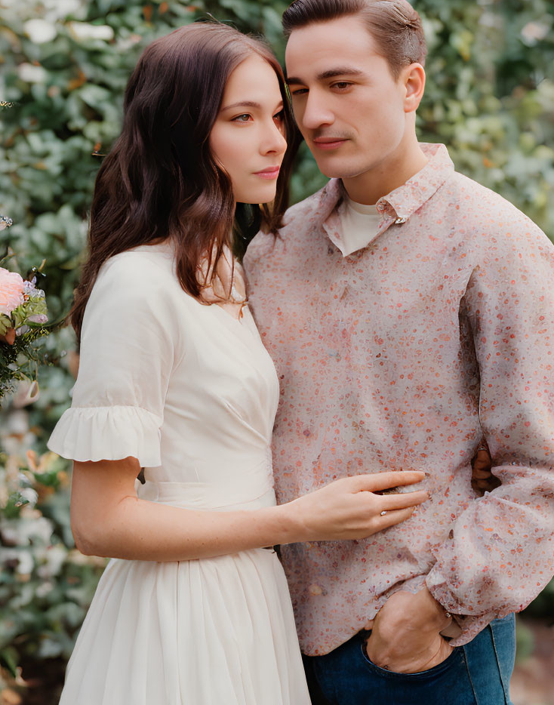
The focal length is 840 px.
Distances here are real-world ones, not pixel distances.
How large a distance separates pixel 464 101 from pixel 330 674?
6.66 ft

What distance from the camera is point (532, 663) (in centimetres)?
349

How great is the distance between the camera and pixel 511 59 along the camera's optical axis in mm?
3010

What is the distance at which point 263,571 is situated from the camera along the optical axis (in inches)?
64.2

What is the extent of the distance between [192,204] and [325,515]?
642 mm

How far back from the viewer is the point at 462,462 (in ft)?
5.35

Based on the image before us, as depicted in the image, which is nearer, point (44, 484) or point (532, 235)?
point (532, 235)

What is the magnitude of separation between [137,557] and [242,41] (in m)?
1.00

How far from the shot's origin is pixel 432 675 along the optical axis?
5.24 feet

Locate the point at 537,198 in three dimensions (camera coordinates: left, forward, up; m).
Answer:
(-0.95, 3.04, 0.56)

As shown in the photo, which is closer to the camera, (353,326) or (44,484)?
(353,326)

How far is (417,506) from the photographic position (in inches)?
63.9

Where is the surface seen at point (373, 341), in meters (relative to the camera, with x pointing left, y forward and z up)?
(-0.19, 1.65, 0.02)

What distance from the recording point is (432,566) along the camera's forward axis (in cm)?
159

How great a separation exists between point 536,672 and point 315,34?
9.39ft

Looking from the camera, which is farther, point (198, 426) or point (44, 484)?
point (44, 484)

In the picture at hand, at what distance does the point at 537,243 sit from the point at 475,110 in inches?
60.7

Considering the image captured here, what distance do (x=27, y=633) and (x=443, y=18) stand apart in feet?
8.10

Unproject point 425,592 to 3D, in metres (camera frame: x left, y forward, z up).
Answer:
(-0.27, 1.55, -0.44)

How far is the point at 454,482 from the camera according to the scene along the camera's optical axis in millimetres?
1628

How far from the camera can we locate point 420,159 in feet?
5.72
